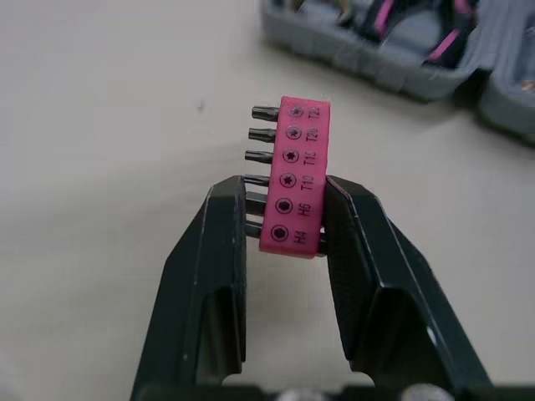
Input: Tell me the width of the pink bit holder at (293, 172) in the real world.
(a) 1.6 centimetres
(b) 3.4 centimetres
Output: a
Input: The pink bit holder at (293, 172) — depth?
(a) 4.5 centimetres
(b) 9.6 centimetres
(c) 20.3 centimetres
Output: b
